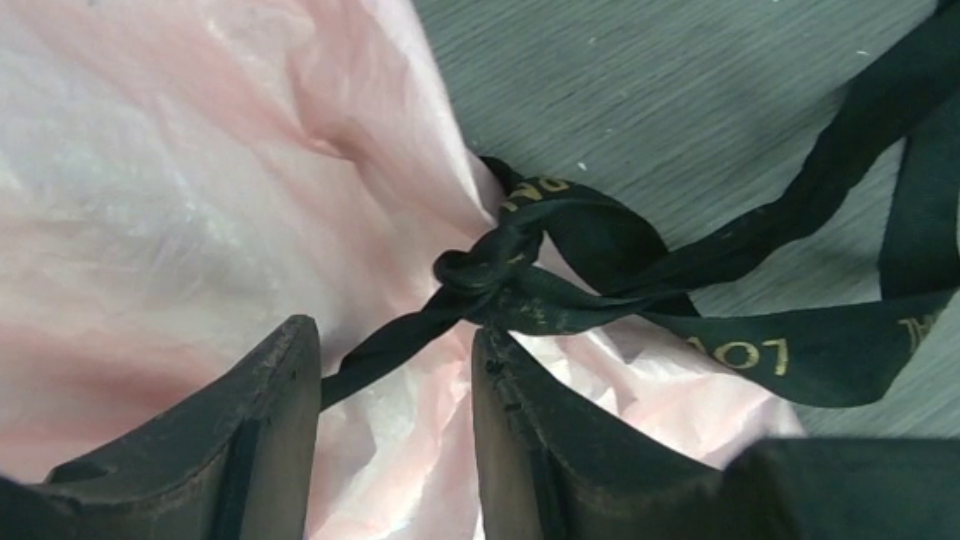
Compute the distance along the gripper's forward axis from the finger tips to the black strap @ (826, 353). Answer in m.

0.011m

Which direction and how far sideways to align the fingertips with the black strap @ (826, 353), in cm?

Right by 10.3cm

